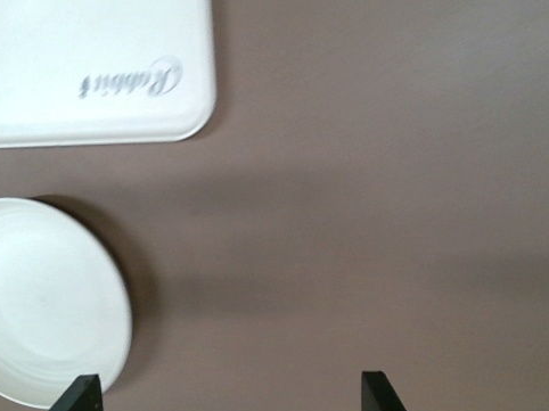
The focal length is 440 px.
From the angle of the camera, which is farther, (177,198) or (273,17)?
(177,198)

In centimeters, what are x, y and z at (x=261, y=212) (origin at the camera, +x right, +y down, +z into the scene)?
(-1.0, 0.6, 34.6)

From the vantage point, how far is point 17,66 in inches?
13.79

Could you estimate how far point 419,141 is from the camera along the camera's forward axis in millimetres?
317

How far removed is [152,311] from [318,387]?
157 millimetres

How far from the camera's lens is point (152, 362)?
389 millimetres

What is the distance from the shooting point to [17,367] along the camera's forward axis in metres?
0.40

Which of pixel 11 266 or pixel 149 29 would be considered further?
pixel 11 266

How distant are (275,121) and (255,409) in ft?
0.81

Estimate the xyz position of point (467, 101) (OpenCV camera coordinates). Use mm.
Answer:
(132, -71, 307)

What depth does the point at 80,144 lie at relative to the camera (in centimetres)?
35.9

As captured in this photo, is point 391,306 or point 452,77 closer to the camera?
point 452,77

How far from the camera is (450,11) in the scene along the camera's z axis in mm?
298

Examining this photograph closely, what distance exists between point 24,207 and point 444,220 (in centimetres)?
33.5

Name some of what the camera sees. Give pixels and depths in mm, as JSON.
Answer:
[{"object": "round cream plate", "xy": [31, 299], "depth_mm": 389}, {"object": "Rabbit tray", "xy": [54, 48], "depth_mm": 342}]

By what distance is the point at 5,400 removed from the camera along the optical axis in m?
0.43

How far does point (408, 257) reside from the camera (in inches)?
13.16

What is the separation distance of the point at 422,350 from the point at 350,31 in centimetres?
24.6
